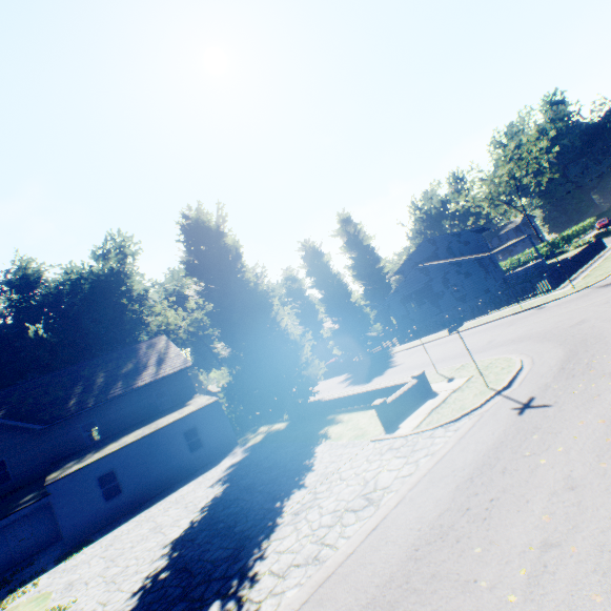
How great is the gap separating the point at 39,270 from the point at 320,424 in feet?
124

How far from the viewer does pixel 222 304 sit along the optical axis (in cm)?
2190

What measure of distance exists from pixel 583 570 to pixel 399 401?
871cm

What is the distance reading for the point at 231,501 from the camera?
12741 mm

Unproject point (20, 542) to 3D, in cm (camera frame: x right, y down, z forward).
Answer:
(-1722, 1430, 2090)

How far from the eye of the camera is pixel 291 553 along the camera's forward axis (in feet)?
23.8

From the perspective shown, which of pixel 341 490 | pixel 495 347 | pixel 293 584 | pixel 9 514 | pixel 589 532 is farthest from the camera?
pixel 9 514

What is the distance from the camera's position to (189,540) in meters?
11.0

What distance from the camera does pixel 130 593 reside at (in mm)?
9346

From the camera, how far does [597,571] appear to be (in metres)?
3.94

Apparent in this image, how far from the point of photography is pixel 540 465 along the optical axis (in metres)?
6.22

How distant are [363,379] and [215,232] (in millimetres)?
14911

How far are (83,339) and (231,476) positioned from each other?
27.0 m

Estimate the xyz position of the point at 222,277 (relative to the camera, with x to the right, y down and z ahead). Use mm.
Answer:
(-5460, -1872, 22227)

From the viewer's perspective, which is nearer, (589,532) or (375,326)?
(589,532)

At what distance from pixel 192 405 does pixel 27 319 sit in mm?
26376

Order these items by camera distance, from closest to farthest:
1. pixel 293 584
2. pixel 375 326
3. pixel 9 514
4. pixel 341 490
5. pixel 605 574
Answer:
pixel 605 574 < pixel 293 584 < pixel 341 490 < pixel 9 514 < pixel 375 326

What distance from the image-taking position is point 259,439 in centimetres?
2205

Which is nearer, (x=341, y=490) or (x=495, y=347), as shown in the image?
(x=341, y=490)

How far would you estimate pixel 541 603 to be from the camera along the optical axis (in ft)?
12.8

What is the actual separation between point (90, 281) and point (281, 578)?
4061cm

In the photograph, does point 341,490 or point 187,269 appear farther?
point 187,269

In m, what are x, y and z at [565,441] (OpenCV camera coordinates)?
(5.09, 2.66, 6.55)
